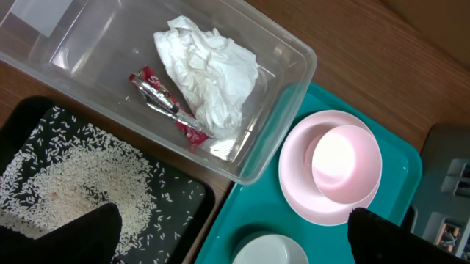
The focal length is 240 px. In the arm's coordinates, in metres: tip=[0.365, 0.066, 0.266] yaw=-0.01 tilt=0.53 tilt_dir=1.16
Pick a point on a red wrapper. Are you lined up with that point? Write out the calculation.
Red wrapper: pixel (196, 136)
Going straight down, the gripper lands at: (200, 166)
Error right in the image ≈ 0.001 m
Error up in the image ≈ 0.033 m
Image right, in the arm's axes = (cos(yaw), sin(yaw)) = (cos(-0.01), sin(-0.01)) = (1.000, -0.010)
Image up, in the arm's axes = (-sin(yaw), cos(yaw)) = (0.010, 1.000)
Move = error right × image right + error up × image up = 0.001 × (1.000, -0.010) + 0.033 × (0.010, 1.000) = (0.001, 0.033) m
Goal = tip + move = (0.365, 0.066) + (0.001, 0.033) = (0.366, 0.099) m
Length of the move = √(0.001² + 0.033²) = 0.033 m
Lined up (within 0.02 m)? 0.033 ≥ 0.02, so no
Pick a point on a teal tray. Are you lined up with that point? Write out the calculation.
Teal tray: pixel (257, 211)
Going straight down, the gripper lands at: (200, 166)
Error right in the image ≈ 0.098 m
Error up in the image ≈ -0.084 m
Image right, in the arm's axes = (cos(yaw), sin(yaw)) = (cos(-0.01), sin(-0.01)) = (1.000, -0.010)
Image up, in the arm's axes = (-sin(yaw), cos(yaw)) = (0.010, 1.000)
Move = error right × image right + error up × image up = 0.098 × (1.000, -0.010) + (-0.084) × (0.010, 1.000) = (0.097, -0.085) m
Goal = tip + move = (0.365, 0.066) + (0.097, -0.085) = (0.462, -0.019) m
Length of the move = √(0.097² + (-0.085)²) = 0.129 m
Lined up (within 0.02 m)? 0.129 ≥ 0.02, so no
